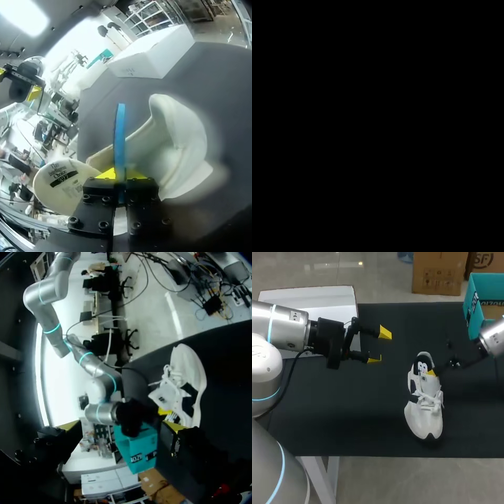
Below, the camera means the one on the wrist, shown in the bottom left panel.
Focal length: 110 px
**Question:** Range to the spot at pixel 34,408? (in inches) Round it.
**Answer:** Approximately 87 in

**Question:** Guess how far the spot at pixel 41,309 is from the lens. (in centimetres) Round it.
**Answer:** Approximately 28 cm

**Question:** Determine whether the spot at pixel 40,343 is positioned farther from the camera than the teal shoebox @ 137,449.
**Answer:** Yes

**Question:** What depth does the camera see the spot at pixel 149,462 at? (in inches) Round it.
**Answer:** Approximately 20 in

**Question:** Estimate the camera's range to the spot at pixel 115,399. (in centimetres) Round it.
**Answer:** Approximately 327 cm

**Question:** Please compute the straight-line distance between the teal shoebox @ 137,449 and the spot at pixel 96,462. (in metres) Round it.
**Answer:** Approximately 3.46 m

